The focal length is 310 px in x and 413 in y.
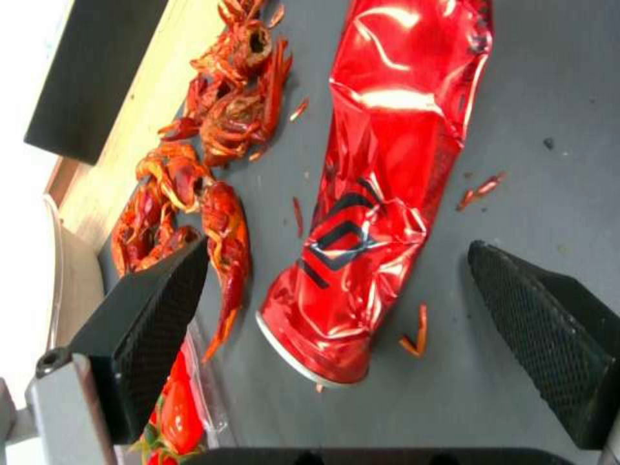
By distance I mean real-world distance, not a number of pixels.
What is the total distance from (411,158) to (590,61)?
0.256 feet

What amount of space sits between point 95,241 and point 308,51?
338 mm

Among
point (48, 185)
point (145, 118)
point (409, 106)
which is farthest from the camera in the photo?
point (48, 185)

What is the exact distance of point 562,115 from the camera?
12.5 centimetres

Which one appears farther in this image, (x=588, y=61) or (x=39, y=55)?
(x=39, y=55)

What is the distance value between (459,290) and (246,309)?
13.2 centimetres

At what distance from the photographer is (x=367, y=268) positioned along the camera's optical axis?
0.12 meters

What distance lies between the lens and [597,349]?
0.226ft

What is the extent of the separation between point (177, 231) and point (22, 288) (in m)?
0.20

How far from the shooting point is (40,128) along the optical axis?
0.41 m

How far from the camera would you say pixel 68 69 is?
1.280ft

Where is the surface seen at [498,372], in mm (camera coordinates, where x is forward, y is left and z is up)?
(123, -73, -41)

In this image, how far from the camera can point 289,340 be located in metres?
0.12

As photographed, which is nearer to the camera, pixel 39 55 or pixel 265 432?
pixel 265 432

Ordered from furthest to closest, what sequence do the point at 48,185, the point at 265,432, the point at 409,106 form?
the point at 48,185, the point at 265,432, the point at 409,106

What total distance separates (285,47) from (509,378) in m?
0.20

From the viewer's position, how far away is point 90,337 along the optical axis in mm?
72

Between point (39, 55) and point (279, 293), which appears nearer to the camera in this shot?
point (279, 293)

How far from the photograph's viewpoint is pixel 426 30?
116 millimetres

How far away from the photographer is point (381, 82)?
0.12 m

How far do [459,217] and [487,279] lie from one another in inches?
1.36

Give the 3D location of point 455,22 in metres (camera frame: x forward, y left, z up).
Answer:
(0.112, -0.052, 0.057)

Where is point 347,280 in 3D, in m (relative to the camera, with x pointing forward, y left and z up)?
(0.119, -0.013, -0.013)
